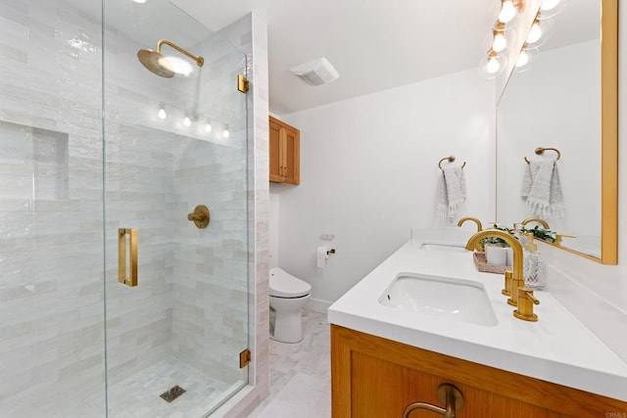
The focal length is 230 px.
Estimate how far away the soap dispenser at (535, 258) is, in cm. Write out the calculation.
Edge pixels: (532, 234), (533, 289)
Physical span ≈ 20.0 cm
Apparent span = sqrt((533 - 532)^2 + (289 - 234)^2) = 55 px
Distance from the camera = focal length * physical span / apparent span = 230 * 20.0 / 55 = 83.6 cm
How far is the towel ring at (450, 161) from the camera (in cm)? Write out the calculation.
Edge pixels: (437, 163), (466, 162)
Physical span ≈ 25.4 cm
Apparent span = sqrt((466 - 437)^2 + (163 - 162)^2) = 29 px
Distance from the camera = focal length * physical span / apparent span = 230 * 25.4 / 29 = 201.4 cm
